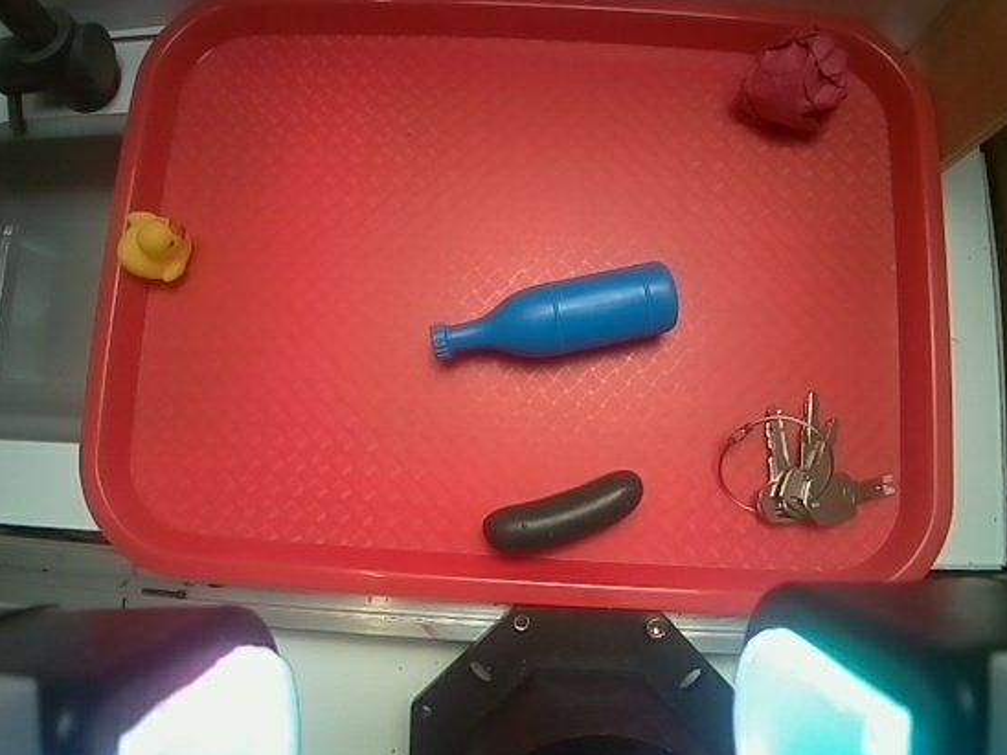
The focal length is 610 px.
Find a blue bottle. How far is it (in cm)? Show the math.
Position in the image: (559, 315)
Edges: (432, 344), (678, 295)
Size in pixels = sqrt((678 - 432)^2 + (344 - 295)^2) = 251 px
True size ≈ 11.6 cm
Depth = focal length * true size / size in pixels = 610 * 11.6 / 251 = 28.2 cm
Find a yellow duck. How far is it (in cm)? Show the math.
Position in the image: (155, 247)
Edges: (119, 236), (189, 259)
Size in pixels = sqrt((189 - 119)^2 + (259 - 236)^2) = 74 px
True size ≈ 3.4 cm
Depth = focal length * true size / size in pixels = 610 * 3.4 / 74 = 28.0 cm
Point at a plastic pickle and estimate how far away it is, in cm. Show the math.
Position in the image: (563, 511)
Edges: (488, 541), (642, 491)
Size in pixels = sqrt((642 - 488)^2 + (541 - 491)^2) = 162 px
True size ≈ 7.3 cm
Depth = focal length * true size / size in pixels = 610 * 7.3 / 162 = 27.5 cm
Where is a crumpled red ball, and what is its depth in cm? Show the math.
Position in the image: (794, 83)
Edges: (760, 126), (833, 39)
Size in pixels = sqrt((833 - 760)^2 + (126 - 39)^2) = 114 px
True size ≈ 5.1 cm
Depth = focal length * true size / size in pixels = 610 * 5.1 / 114 = 27.3 cm
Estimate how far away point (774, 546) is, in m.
0.284
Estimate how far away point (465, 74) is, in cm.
31.0
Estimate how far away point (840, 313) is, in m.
0.295
